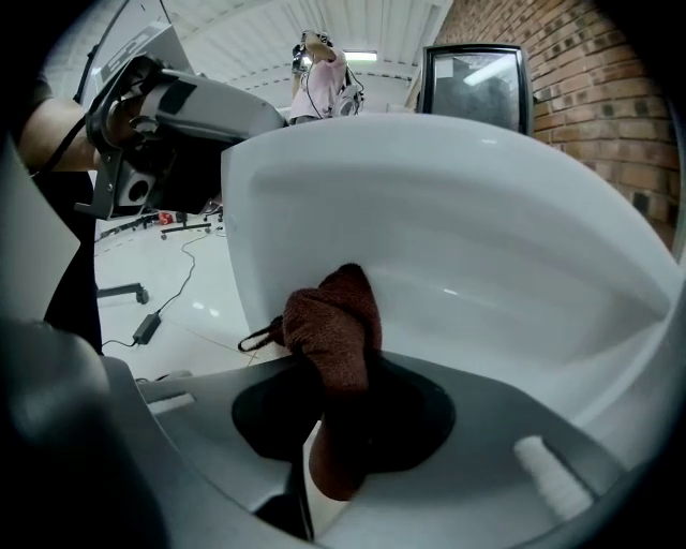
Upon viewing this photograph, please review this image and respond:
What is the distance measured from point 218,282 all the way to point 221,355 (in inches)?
16.63

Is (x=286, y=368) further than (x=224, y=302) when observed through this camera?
No

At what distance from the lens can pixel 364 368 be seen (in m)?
0.079

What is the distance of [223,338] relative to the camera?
15.00 inches

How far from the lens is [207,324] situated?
40.8cm

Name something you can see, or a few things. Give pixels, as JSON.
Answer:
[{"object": "brown cloth", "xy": [331, 331]}]

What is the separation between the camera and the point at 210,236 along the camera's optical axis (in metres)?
1.244

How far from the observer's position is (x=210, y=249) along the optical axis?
3.188 feet

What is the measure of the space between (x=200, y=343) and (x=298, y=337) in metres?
0.486

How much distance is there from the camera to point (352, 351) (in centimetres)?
8.1

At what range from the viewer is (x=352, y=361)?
79mm

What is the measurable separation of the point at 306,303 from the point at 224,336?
47.5 cm

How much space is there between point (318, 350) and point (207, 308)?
62.6 cm

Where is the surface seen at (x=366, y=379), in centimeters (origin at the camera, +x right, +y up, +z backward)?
(1.1, -5.9, -7.7)

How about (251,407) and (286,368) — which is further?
(286,368)

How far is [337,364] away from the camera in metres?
0.078

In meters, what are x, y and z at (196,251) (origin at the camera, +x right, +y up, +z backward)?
(-1.048, 0.126, -0.900)

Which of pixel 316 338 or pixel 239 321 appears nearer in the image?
pixel 316 338
